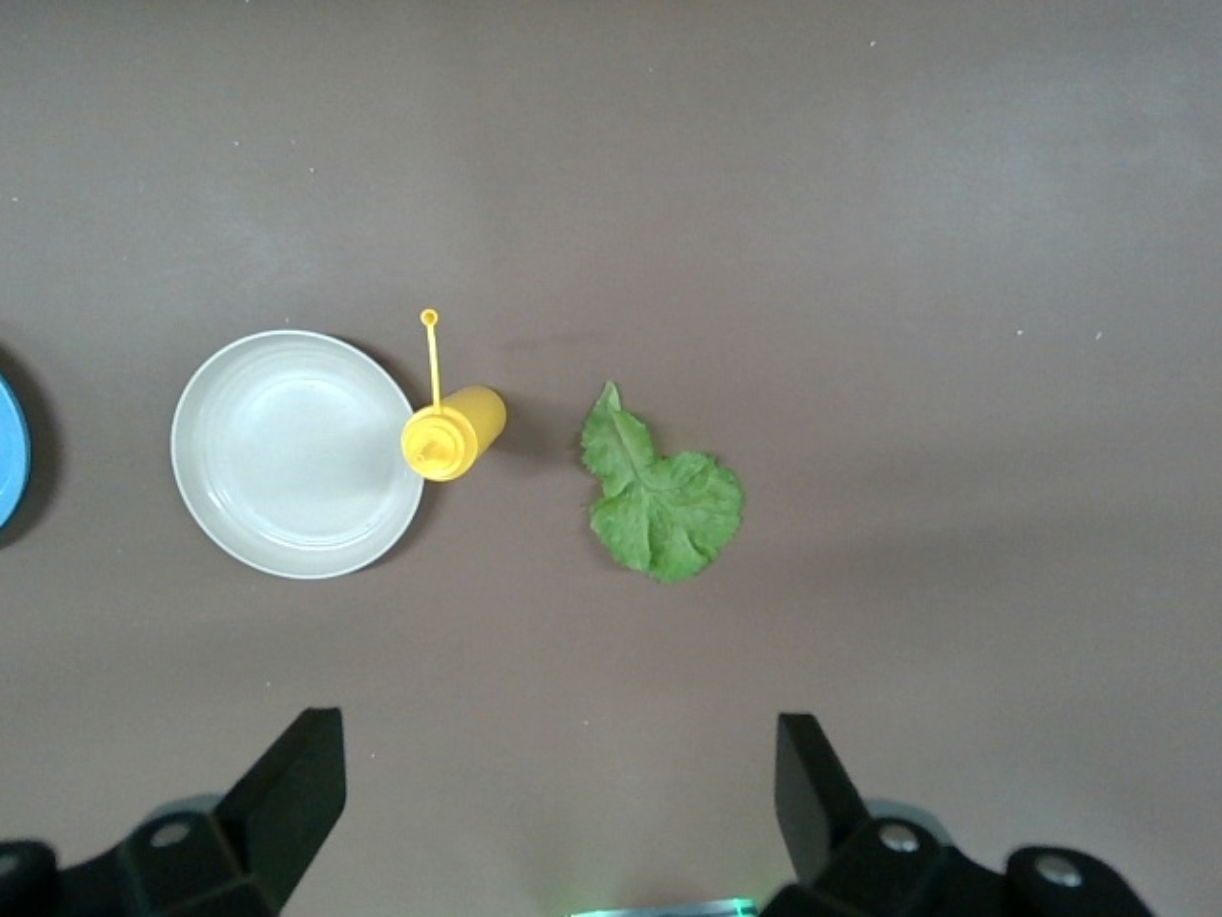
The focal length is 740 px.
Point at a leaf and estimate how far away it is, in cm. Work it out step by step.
Location: (669, 514)
Endpoints: (583, 448), (720, 549)
Size in the image = √((720 − 583)² + (549 − 448)²) = 170 px
Real size ≈ 14.1 cm
Depth = focal length × real size / size in the image = 740 × 14.1 / 170 = 61.4 cm
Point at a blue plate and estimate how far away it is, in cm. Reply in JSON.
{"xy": [14, 438], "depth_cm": 57.5}
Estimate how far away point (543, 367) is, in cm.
58.5
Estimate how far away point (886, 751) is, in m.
0.65
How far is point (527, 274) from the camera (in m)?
0.57
